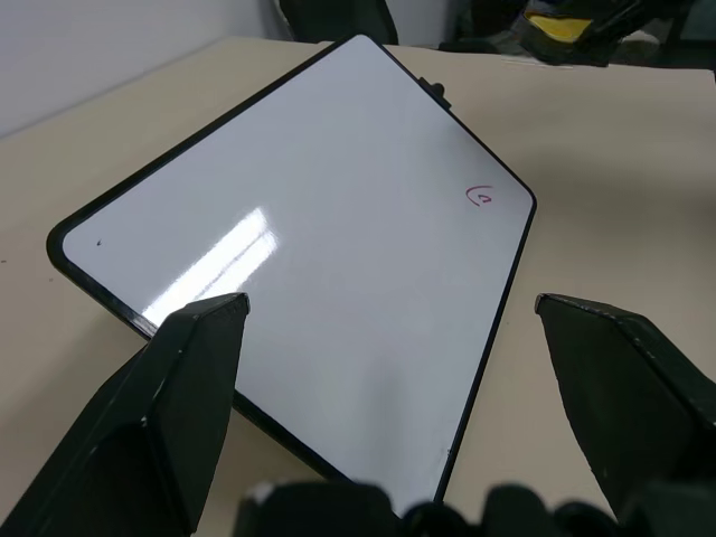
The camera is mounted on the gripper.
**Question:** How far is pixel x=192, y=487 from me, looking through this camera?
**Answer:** about 2.7 in

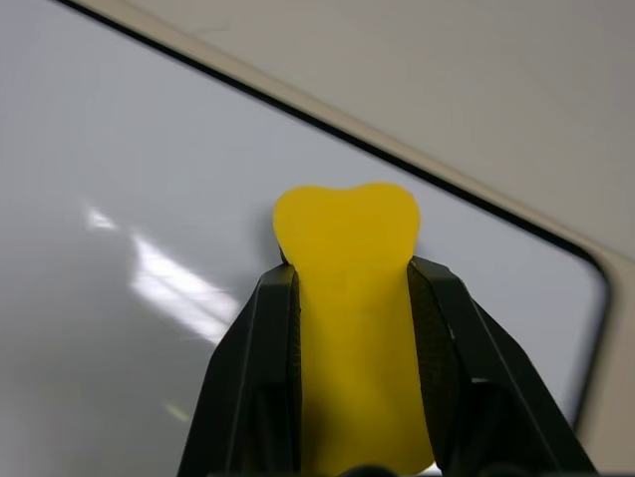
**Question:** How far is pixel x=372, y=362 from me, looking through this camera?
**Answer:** about 3.5 in

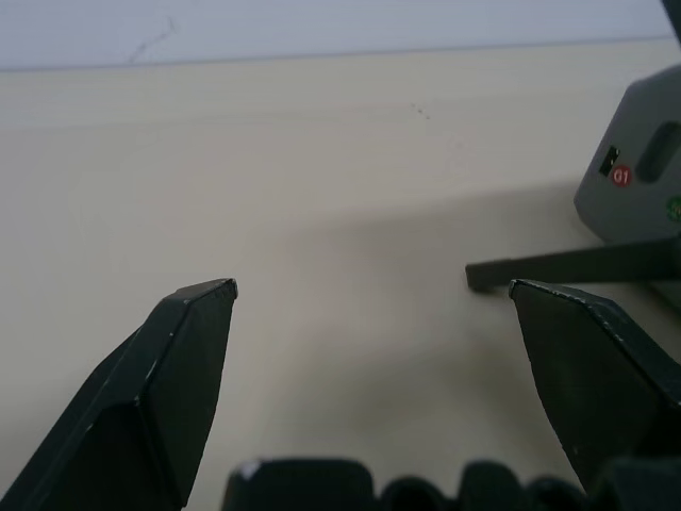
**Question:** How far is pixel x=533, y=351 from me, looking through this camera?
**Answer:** about 3.6 in

